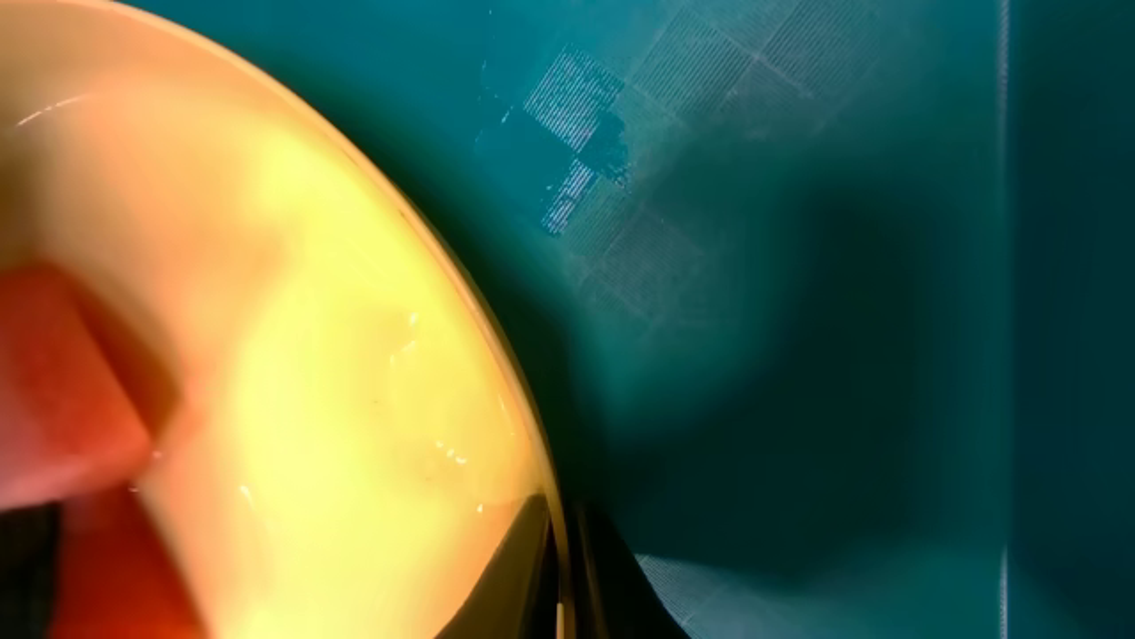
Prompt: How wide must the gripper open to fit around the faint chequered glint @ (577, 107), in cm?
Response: 1.0 cm

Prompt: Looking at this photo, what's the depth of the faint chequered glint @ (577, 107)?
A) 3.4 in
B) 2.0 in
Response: A

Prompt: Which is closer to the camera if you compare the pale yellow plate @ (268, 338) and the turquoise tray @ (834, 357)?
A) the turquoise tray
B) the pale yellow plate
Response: A

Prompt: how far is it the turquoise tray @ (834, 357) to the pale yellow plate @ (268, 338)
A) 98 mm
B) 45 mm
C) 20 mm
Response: A

